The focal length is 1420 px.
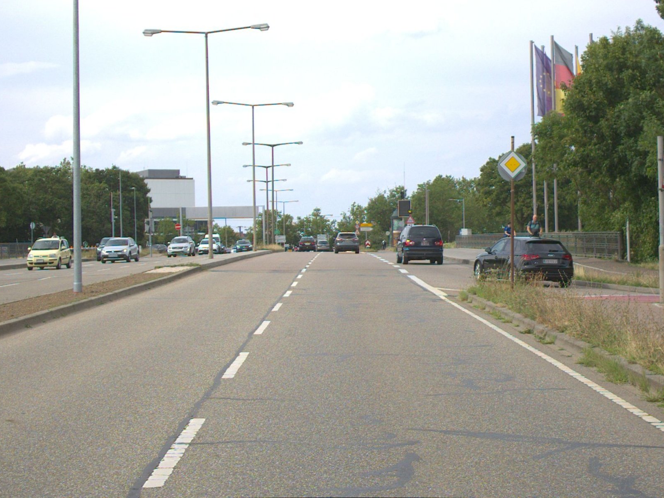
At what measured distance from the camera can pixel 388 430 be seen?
10.8 metres

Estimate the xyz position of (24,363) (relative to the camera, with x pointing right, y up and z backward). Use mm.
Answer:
(-3432, -1271, -15921)

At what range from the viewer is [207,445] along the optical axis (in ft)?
32.8

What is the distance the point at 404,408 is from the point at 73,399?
299 centimetres

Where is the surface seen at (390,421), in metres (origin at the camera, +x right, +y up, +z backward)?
(0.47, -1.36, -11.28)

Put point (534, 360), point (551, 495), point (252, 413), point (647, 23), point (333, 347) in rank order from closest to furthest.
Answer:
1. point (551, 495)
2. point (252, 413)
3. point (534, 360)
4. point (333, 347)
5. point (647, 23)

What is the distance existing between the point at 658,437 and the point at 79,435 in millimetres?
4307

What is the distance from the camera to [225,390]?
43.7 ft

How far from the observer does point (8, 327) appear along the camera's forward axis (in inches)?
774

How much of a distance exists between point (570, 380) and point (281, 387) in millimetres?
2976

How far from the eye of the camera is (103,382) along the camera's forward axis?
14086 millimetres

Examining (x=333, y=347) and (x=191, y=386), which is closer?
(x=191, y=386)

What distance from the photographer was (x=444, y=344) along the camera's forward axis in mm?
18466

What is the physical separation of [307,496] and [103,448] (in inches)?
86.5

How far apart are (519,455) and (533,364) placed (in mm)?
6301

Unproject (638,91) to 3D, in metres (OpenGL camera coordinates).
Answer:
(10.57, 5.38, -48.88)

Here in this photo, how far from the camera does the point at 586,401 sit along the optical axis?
501 inches

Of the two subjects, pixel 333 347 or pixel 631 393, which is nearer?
pixel 631 393

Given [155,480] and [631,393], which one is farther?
[631,393]

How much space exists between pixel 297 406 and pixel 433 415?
1302 millimetres

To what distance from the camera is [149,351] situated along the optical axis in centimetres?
1738

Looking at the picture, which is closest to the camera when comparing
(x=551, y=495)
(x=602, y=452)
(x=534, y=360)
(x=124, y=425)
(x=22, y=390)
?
(x=551, y=495)

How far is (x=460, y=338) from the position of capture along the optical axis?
19476 millimetres
